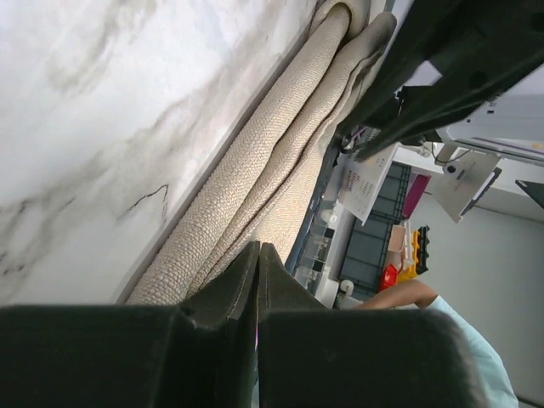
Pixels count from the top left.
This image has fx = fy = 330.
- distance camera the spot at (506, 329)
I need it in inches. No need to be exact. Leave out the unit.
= 96
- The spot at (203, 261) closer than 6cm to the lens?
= No
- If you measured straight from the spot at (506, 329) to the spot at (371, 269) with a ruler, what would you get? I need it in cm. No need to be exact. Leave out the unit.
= 109
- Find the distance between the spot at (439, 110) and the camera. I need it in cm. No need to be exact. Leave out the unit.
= 18
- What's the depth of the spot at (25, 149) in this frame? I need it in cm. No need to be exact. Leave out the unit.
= 4
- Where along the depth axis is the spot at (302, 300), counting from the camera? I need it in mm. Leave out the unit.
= 83
